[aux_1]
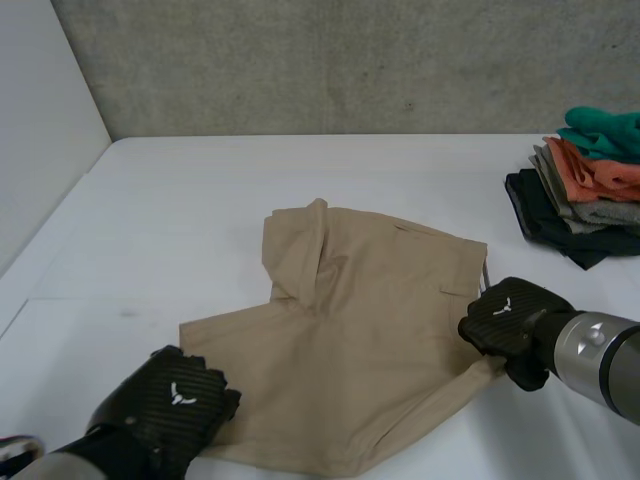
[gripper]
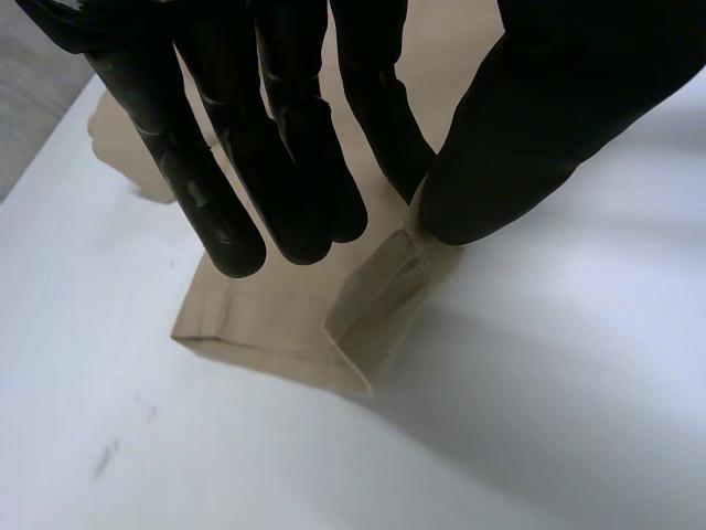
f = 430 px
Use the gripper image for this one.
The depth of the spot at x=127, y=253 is 0.416m.
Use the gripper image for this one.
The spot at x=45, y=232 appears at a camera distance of 0.534m.
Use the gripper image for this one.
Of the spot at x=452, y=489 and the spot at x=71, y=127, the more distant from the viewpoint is the spot at x=71, y=127.
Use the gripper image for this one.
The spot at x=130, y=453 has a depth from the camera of 0.306m.
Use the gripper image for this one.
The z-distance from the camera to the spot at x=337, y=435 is 0.241m.
